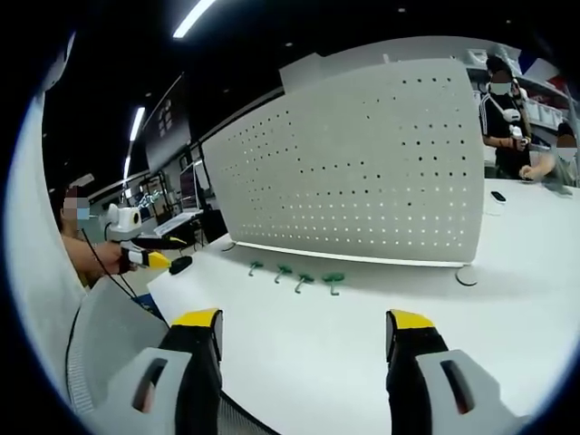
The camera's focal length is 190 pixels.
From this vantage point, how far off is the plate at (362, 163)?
roughly 315 millimeters
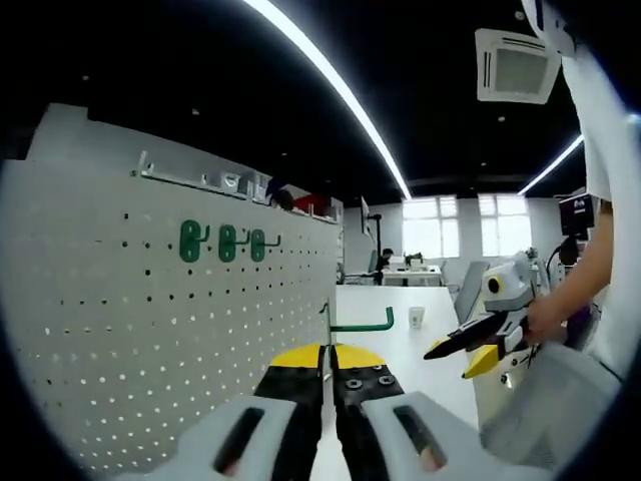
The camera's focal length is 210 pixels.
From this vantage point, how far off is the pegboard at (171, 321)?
roughly 167 millimeters
